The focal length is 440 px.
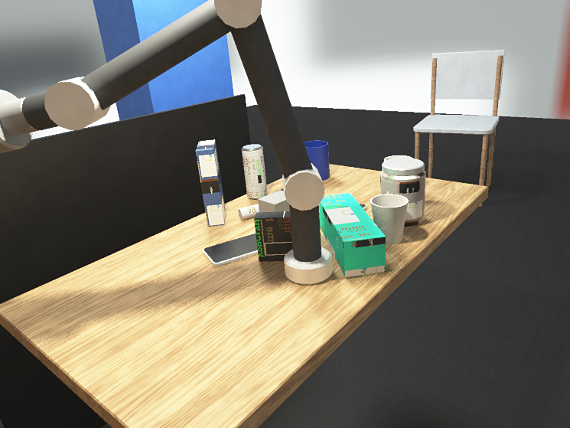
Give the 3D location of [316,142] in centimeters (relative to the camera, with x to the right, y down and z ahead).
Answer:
(9.0, -20.6, 125.4)

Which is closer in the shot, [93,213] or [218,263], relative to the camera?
[218,263]

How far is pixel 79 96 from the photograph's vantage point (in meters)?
0.56

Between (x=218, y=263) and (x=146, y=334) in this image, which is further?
(x=218, y=263)

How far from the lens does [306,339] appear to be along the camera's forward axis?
0.60 metres

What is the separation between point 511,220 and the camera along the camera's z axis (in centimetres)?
237.9

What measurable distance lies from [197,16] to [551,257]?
2.00m

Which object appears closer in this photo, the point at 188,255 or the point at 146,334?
the point at 146,334

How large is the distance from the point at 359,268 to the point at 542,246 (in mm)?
1749

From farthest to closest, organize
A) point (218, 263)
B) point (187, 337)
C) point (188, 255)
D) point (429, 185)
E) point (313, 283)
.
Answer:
point (429, 185) → point (188, 255) → point (218, 263) → point (313, 283) → point (187, 337)

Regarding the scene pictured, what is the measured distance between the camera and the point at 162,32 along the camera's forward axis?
577mm

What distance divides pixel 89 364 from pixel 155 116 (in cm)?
83.3

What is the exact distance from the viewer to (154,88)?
2.29m

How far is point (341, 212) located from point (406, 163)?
0.585ft

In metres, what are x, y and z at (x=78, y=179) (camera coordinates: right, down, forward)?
(-0.529, -0.088, 1.127)

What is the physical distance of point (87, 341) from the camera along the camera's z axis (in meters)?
0.64

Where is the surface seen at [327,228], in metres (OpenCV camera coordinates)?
(0.083, 0.028, 0.843)

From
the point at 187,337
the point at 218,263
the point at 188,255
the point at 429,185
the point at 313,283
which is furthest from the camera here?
the point at 429,185

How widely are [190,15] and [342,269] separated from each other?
1.498 feet

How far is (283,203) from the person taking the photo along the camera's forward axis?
96.6 centimetres

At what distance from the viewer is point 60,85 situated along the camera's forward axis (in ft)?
1.82

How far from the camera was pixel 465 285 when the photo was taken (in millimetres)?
1849

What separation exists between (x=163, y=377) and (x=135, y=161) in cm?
81.4
